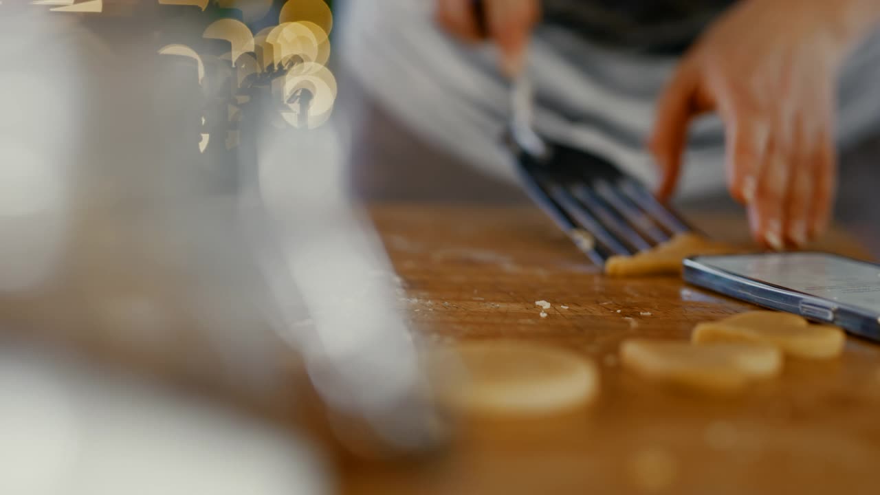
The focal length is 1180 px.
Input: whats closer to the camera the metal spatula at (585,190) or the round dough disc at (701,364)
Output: The round dough disc.
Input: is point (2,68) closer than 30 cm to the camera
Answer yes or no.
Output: No.
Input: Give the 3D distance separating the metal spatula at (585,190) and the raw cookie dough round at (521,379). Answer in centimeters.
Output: 30.4 cm.
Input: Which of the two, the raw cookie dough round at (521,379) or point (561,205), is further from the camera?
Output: Point (561,205).
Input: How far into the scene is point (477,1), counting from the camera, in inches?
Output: 32.1 in.
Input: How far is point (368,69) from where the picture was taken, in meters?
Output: 0.978 m.
